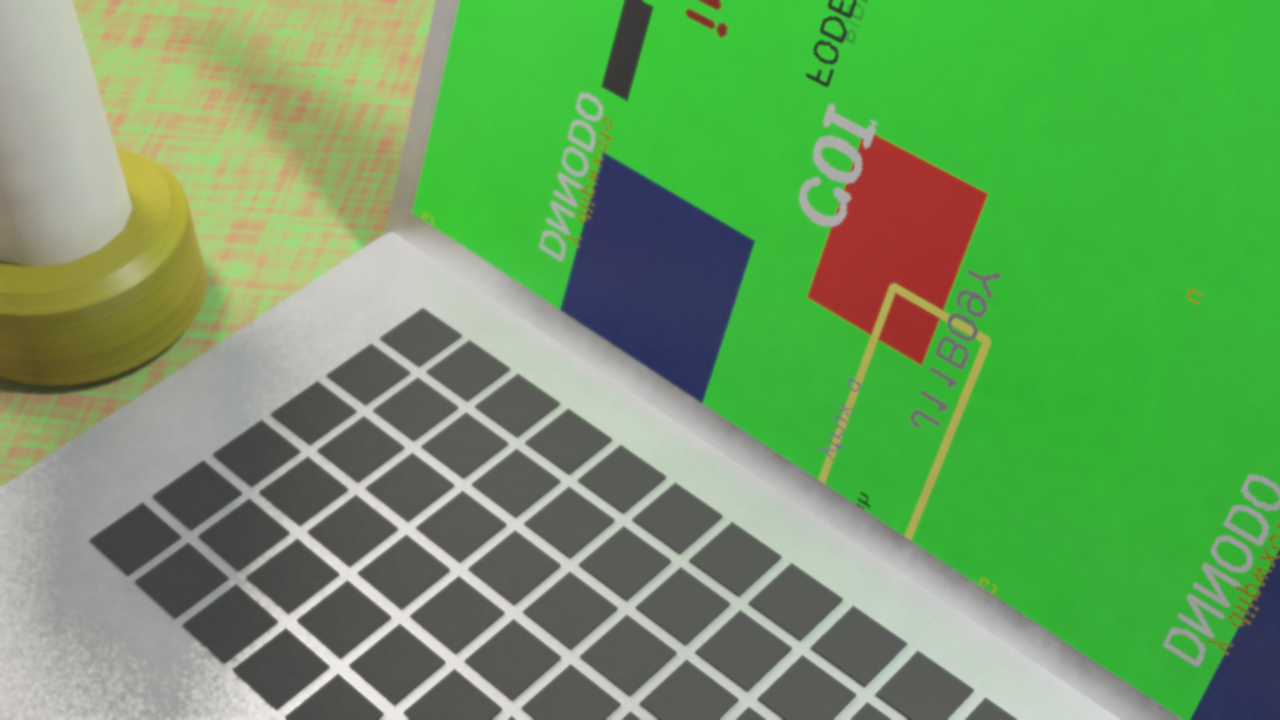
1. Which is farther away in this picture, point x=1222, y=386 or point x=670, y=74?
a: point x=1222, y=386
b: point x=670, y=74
b
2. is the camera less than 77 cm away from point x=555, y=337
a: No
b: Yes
b
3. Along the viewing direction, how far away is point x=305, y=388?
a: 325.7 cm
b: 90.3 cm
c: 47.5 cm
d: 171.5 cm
c
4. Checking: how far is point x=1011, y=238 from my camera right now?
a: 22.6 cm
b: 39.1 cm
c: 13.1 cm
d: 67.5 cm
b
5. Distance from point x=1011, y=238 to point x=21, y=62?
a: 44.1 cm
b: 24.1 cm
b
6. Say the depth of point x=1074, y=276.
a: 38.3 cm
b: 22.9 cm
a
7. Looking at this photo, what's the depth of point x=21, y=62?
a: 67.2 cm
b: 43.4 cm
b
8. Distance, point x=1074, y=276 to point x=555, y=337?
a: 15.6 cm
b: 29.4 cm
a
